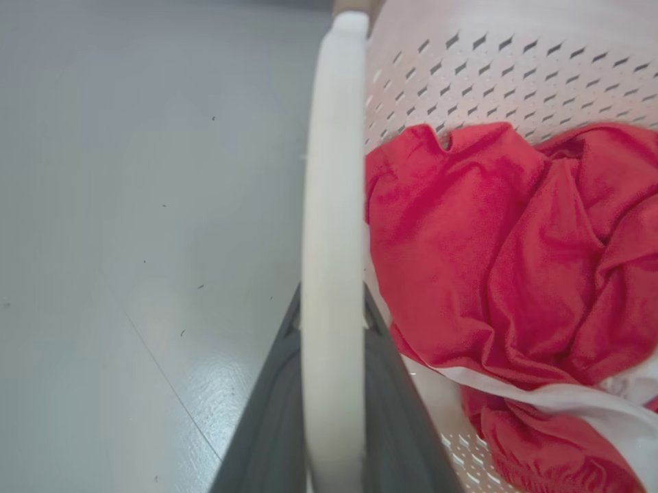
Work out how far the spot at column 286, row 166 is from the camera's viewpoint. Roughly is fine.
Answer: 0.23 metres
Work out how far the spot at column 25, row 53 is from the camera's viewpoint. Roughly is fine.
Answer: 0.21 metres
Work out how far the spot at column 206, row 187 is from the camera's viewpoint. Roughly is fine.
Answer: 0.22 metres
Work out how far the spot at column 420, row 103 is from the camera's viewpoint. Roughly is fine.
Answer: 0.19 metres
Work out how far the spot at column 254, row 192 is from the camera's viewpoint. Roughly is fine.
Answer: 0.22 metres
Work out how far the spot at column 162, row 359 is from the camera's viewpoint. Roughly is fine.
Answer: 0.20 metres
